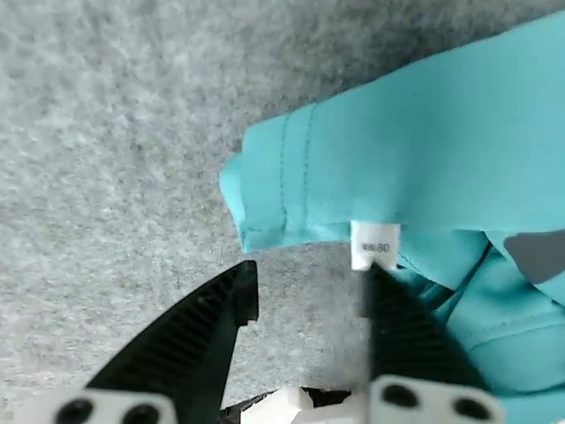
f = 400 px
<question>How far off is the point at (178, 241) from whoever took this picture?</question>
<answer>15.4 centimeters</answer>
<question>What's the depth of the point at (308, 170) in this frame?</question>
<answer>11.2 centimeters</answer>
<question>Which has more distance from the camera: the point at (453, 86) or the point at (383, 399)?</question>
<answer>The point at (453, 86)</answer>
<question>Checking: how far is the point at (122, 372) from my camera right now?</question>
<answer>8.4 centimeters</answer>
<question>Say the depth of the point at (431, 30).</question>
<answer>10.7 centimeters</answer>
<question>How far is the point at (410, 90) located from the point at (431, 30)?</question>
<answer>1.8 centimeters</answer>
